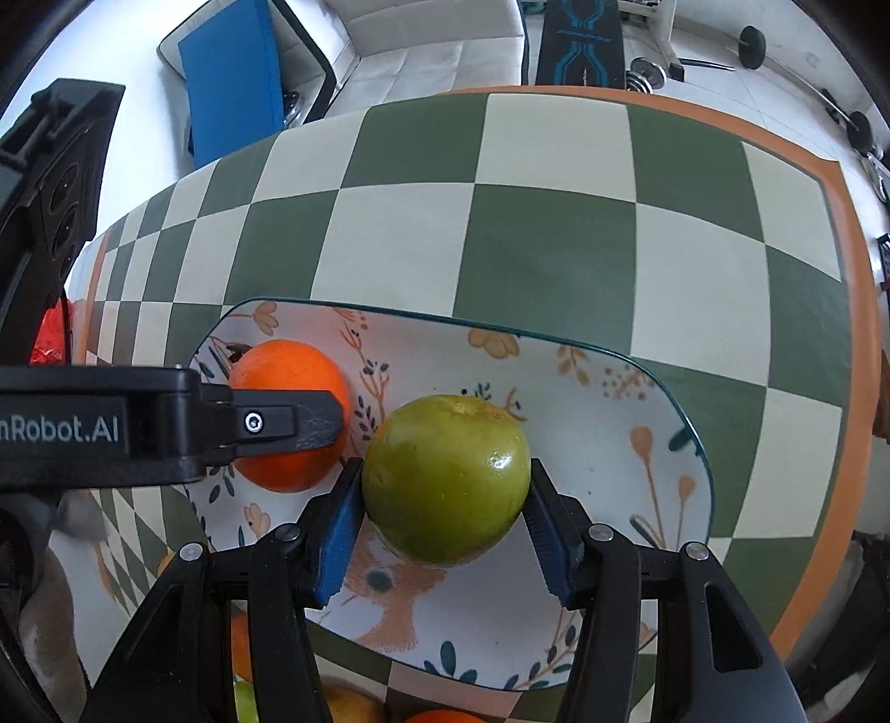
Edge to edge, how wide is the green apple? (in inches)
Answer: 2.0
Measure the green apple at pixel (445, 479) to the orange at pixel (290, 379), straight line. (in inches)
Answer: 2.7
Report the depth value at the orange. (in inches)
Answer: 4.6
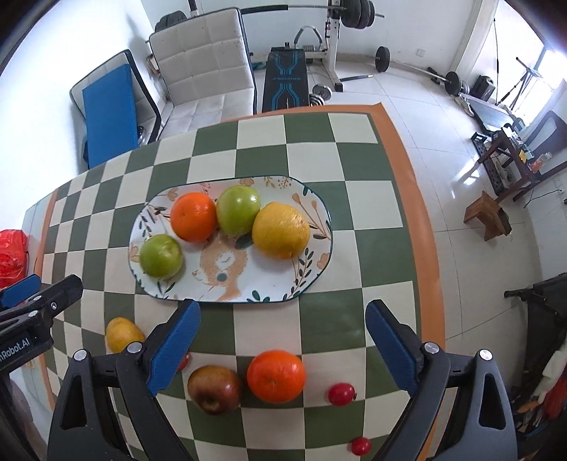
Edge to edge, how wide is the big yellow fruit? (in inches)
Answer: 2.3
Measure the flowered plate at pixel (248, 287) to the big yellow fruit at pixel (281, 229), straight line. (in inches)
Answer: 3.1
Report the depth value at the big yellow fruit. (in inches)
Answer: 8.3
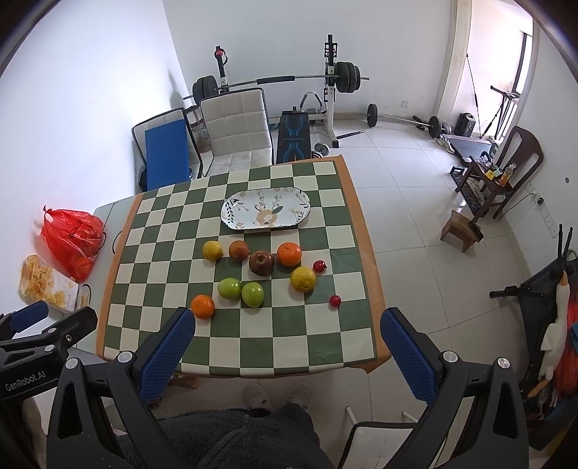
Edge to edge, how wide is the dark red apple? (in inches)
Answer: 2.4
Measure the dark red apple at pixel (261, 262) to the empty oval patterned plate at pixel (267, 213), straight line. (in inches)
Answer: 7.5
Report the depth value at the empty oval patterned plate. (in inches)
Answer: 25.8
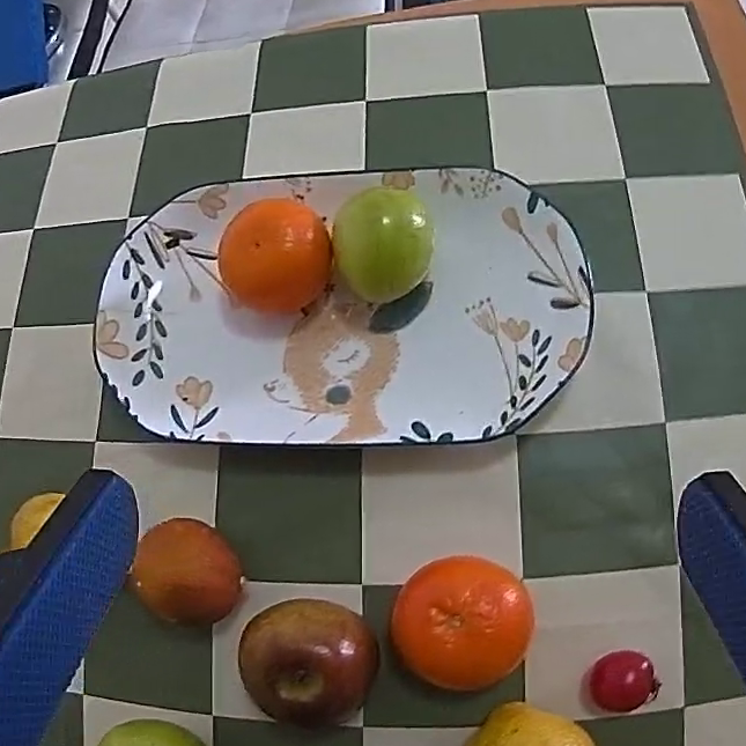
Measure the red-orange fruit at pixel (185, 571) to the floral oval plate at pixel (503, 398), straight line. (in inches)
Answer: 6.7
Report the depth value at the dark red apple at pixel (309, 660). (in inches)
Answer: 10.3
